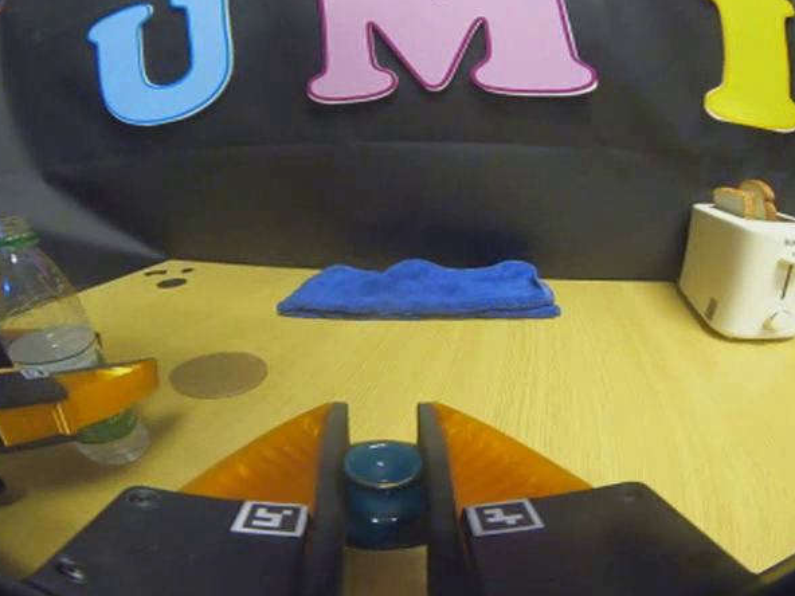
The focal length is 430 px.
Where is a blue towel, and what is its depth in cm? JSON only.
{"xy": [415, 291], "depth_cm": 57.5}
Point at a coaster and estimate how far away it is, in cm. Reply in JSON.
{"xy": [219, 375], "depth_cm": 41.6}
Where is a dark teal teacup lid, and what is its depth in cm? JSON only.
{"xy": [380, 462], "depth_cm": 10.2}
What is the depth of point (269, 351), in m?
0.469
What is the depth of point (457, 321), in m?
0.525
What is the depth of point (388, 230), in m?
0.647
